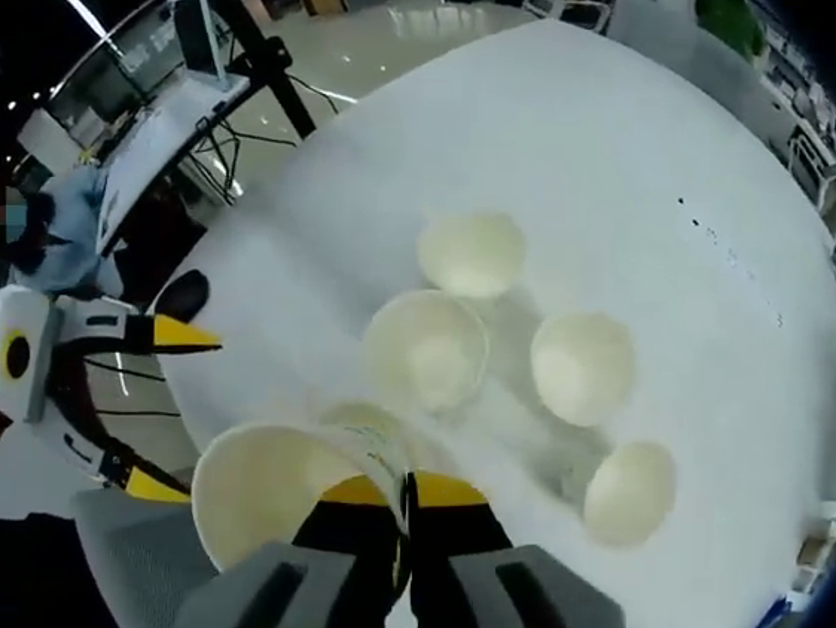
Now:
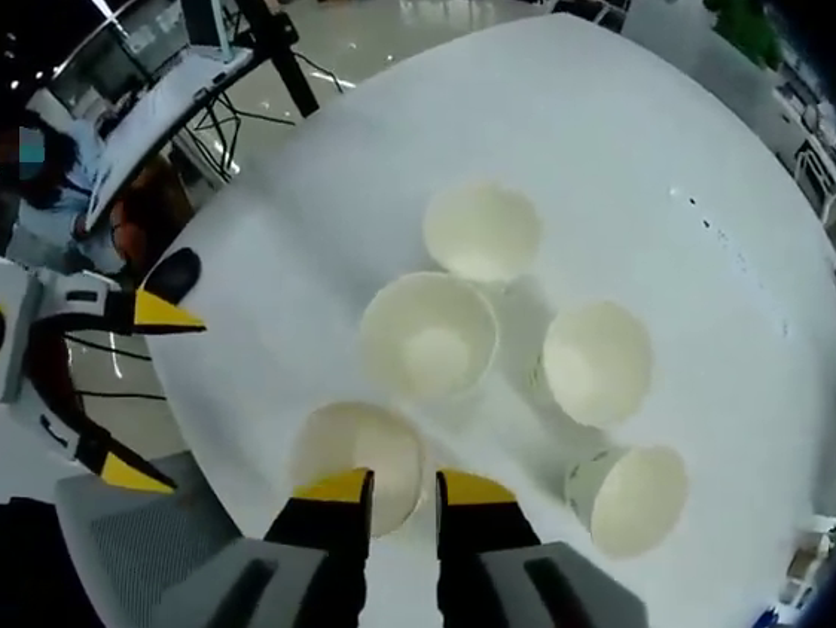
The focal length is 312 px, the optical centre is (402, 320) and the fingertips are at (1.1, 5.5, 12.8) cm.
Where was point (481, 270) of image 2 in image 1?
[471, 286]
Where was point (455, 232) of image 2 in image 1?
[448, 254]
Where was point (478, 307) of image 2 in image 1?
[469, 322]
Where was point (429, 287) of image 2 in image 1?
[423, 306]
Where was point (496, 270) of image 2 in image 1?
[486, 285]
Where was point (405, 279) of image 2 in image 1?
[401, 297]
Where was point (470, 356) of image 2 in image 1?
[464, 365]
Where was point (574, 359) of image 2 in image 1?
[561, 363]
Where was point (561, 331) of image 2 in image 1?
[549, 339]
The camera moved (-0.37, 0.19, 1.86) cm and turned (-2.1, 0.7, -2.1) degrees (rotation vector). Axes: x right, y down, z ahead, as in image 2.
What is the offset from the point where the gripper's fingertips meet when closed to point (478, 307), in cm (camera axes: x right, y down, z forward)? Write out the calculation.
Same point in image 1: (469, 322)
Lens distortion: small
Corrected for the turn = (469, 322) rotated by (2.1, -0.7, 2.1) degrees = (465, 313)
Shift in x = 465 - 478 = -13 px
Pixels from centre = 465 - 402 = 63 px
Depth = (focal length * move right - pixels from centre * move ahead) / shift = (312 * (-0.37) - 63 * 1.86) / (-13) = (-115.44 - 117.18) / (-13) = -232.62 / (-13) = 17.9 cm
Right of the camera = (x - centre x) * depth / focal length = (478 - 402) * 17.9 / 312 = 4.4 cm
Down from the camera = (y - centre y) * depth / focal length = (307 - 320) * 17.9 / 312 = -0.7 cm
Offset = (right, down, depth) - fingertips = (4.4, -0.7, 17.9) - (1.1, 5.5, 12.8) = (3.3, -6.2, 5.1) cm
Between the fingers? no
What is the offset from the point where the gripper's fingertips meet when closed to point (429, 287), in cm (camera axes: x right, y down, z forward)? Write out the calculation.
Same point in image 1: (423, 306)
Lens distortion: small
Corrected for the turn = (423, 306) rotated by (2.1, -0.7, 2.1) degrees = (420, 295)
Shift in x = 420 - 429 = -9 px, too small to triangulate
Estimated depth: about 18.2 cm
Right of the camera = (x - centre x) * depth / focal length = (429 - 402) * 18.2 / 312 = 1.6 cm
Down from the camera = (y - centre y) * depth / focal length = (287 - 320) * 18.2 / 312 = -1.9 cm
Offset = (right, down, depth) - fingertips = (1.6, -1.9, 18.2) - (1.1, 5.5, 12.8) = (0.5, -7.4, 5.4) cm
Between the fingers? no
